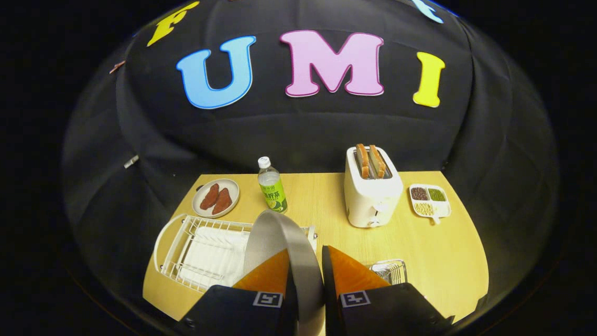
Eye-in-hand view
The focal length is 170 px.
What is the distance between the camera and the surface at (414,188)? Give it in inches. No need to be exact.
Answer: 19in
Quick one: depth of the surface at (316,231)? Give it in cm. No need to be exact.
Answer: 43cm
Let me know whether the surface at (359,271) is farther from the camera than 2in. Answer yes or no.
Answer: Yes
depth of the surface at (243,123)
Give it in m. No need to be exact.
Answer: 0.60m
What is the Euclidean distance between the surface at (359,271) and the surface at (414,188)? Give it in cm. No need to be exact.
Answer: 55cm
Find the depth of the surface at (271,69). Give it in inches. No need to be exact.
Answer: 19in
